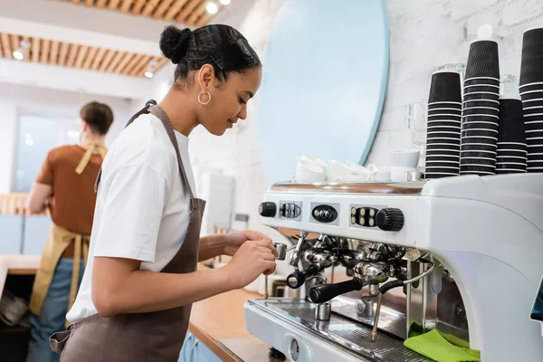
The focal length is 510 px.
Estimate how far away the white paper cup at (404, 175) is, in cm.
111.1
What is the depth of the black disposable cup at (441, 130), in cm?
104.5
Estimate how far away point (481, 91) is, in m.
1.000
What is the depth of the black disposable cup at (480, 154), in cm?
98.2
